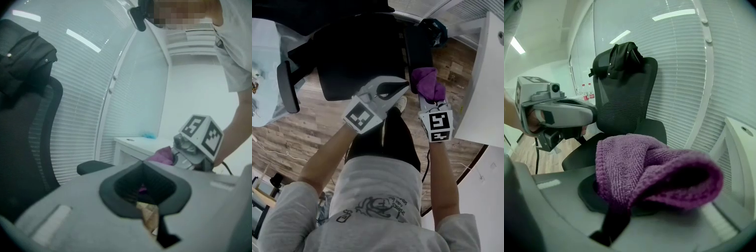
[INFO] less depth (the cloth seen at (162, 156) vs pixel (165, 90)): The cloth seen at (162, 156).
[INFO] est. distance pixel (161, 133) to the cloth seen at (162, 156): 51 inches.
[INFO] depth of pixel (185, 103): 45 inches.
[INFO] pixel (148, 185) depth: 3 inches.
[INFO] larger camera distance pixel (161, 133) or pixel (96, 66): Pixel (161, 133).
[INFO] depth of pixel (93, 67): 16 inches.
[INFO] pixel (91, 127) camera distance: 19 inches.
